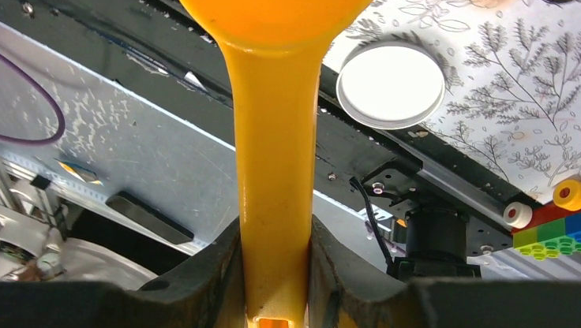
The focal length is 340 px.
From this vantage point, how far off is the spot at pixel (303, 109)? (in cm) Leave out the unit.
8.8
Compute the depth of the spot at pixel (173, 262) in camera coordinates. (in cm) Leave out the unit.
100.8
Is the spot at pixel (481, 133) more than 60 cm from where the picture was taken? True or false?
False.
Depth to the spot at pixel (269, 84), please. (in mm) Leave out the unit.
85
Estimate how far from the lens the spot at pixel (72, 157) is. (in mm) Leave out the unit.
545
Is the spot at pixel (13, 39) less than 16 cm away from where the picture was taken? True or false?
False.
